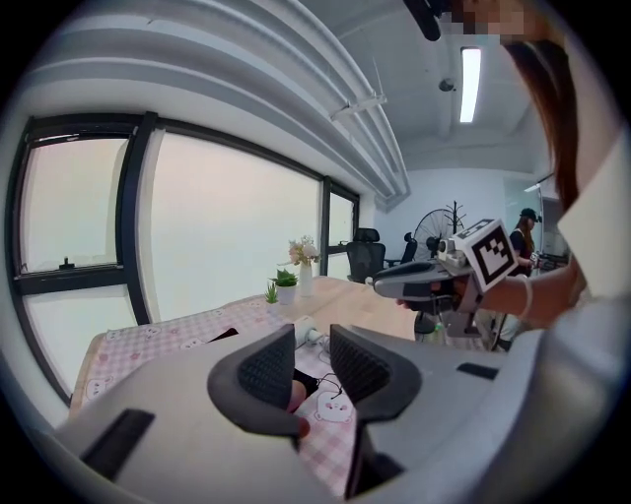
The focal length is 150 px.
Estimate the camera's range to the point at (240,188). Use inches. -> 39.5 in, roughly.
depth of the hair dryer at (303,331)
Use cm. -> 41.2 cm from the camera.
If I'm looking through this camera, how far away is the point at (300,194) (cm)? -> I'd estimate 148.5 cm.
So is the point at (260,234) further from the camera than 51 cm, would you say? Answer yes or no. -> yes
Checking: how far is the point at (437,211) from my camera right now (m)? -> 2.239 m or so.
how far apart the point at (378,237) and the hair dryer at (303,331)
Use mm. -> About 1656 mm.
